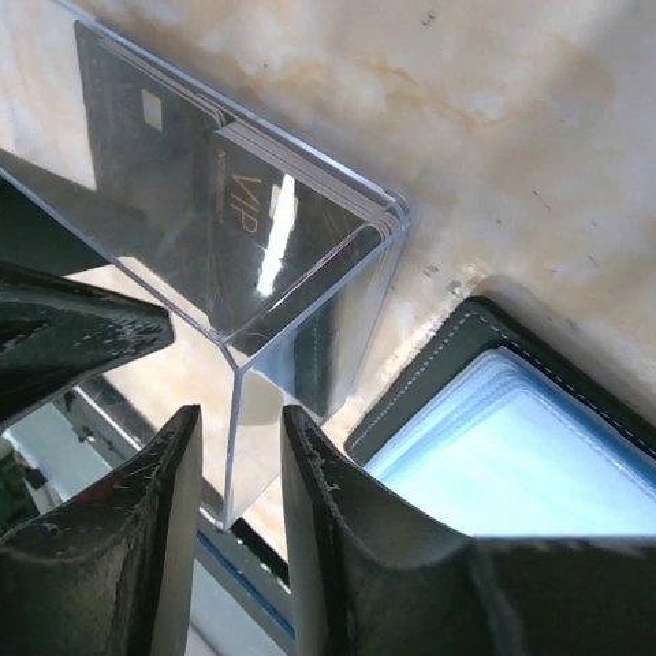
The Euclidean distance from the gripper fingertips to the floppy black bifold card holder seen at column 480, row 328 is 2.4 inches.
